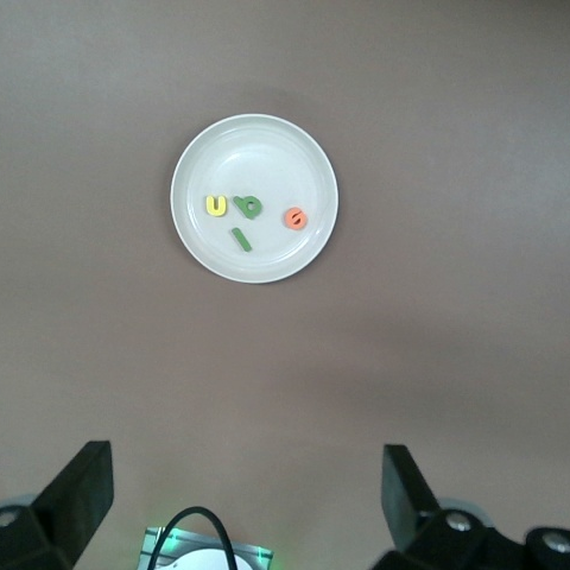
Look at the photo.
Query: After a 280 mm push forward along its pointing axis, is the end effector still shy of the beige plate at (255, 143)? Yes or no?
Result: Yes
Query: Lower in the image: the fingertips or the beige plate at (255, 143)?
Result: The fingertips
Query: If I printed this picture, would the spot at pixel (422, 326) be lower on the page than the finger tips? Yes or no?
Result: No
